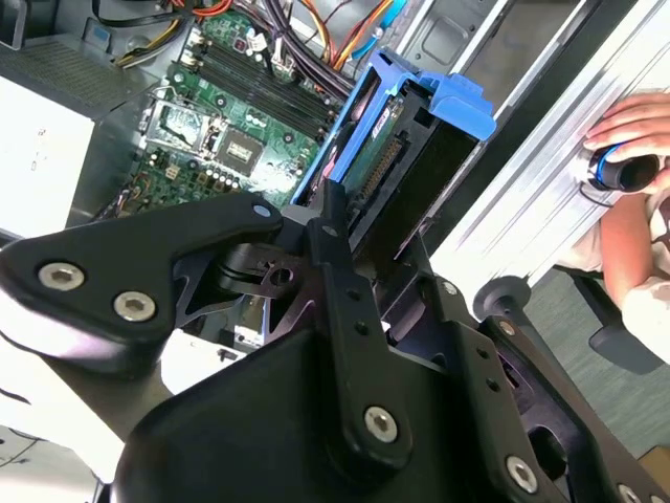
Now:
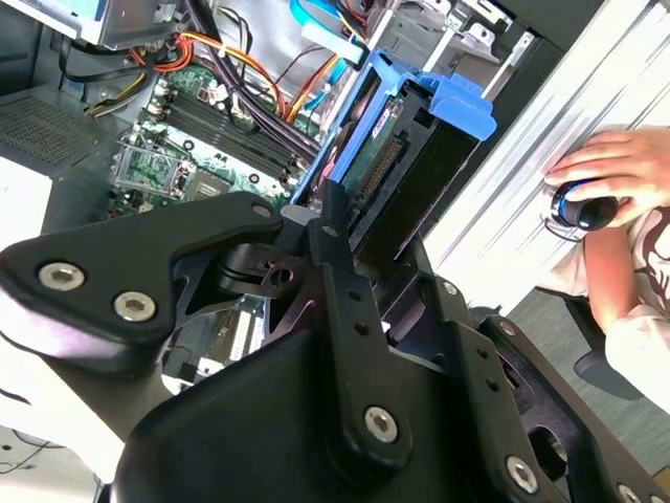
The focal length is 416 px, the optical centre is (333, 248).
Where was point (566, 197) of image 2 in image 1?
[606, 159]
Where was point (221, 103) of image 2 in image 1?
[259, 54]
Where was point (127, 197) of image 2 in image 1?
[153, 158]
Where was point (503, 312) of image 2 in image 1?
[529, 283]
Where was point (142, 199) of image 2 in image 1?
[169, 161]
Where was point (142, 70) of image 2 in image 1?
[176, 16]
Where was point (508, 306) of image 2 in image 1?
[533, 279]
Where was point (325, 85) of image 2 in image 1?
[376, 30]
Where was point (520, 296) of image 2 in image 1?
[550, 264]
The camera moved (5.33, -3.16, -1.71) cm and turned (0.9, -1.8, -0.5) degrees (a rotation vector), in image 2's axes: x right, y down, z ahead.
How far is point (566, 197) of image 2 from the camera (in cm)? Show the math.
Same point in image 1: (606, 159)
Lens distortion: small
Corrected for the turn = (606, 159) rotated by (-0.9, 1.8, 0.5) degrees = (625, 166)
Parallax in x = 625 - 566 = 59 px
Pixels from centre = 625 - 333 = 292 px
Depth = (focal length · move right - pixels from centre · move ahead) / parallax = (416 · 5.33 - 292 · (-1.71)) / 59 = (2217.28 - (-499.32)) / 59 = 2716.6 / 59 = 46.0 cm
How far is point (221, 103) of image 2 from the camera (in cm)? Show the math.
Same point in image 1: (259, 54)
Lens distortion: small
Corrected for the turn = (259, 54) rotated by (-0.9, 1.8, 0.5) degrees = (275, 62)
Parallax in x = 275 - 221 = 54 px
Pixels from centre = 275 - 333 = -58 px
Depth = (focal length · move right - pixels from centre · move ahead) / parallax = (416 · 5.33 - (-58) · (-1.71)) / 54 = (2217.28 - 99.18) / 54 = 2118.1 / 54 = 39.2 cm
